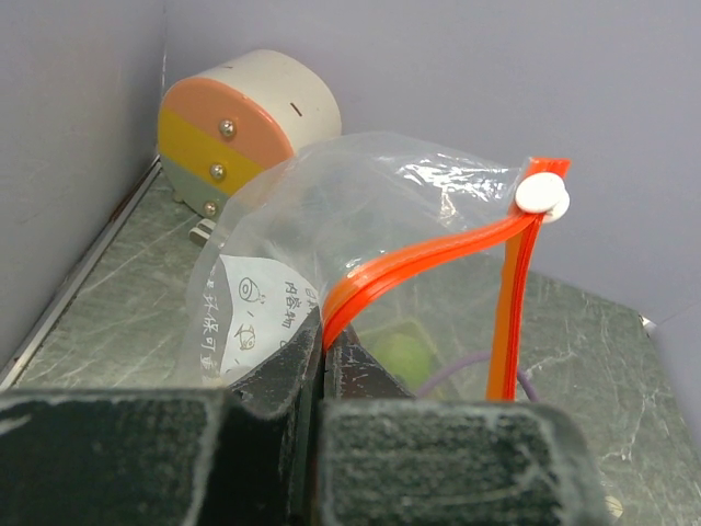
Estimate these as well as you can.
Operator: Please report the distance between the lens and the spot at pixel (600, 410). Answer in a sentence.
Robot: That's 784 millimetres.
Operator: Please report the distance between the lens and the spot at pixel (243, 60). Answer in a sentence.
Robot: That's 614 millimetres.
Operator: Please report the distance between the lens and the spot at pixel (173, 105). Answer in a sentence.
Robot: That's 581 millimetres.
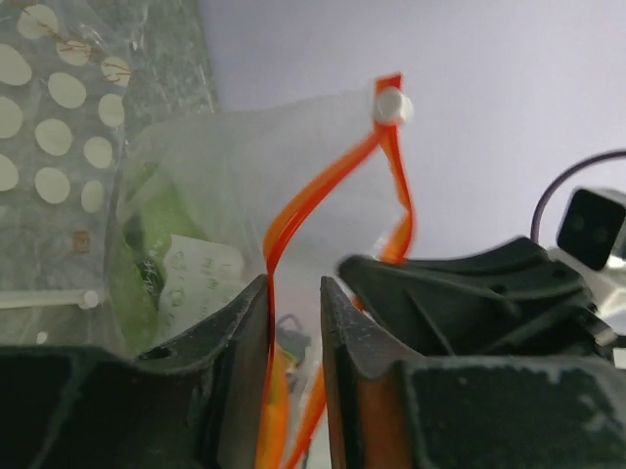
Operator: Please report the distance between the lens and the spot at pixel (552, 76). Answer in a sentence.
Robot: That's 582 millimetres.
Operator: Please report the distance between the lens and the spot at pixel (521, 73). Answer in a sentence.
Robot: That's 587 millimetres.
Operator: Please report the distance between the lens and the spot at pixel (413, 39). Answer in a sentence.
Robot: That's 596 millimetres.
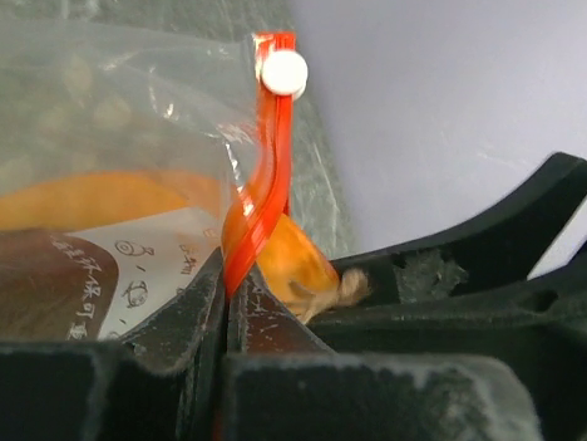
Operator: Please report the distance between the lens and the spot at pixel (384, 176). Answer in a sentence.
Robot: That's 734 millimetres.
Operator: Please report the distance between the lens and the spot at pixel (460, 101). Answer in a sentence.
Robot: That's 666 millimetres.
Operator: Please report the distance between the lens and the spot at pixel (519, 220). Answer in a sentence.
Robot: That's 175 millimetres.
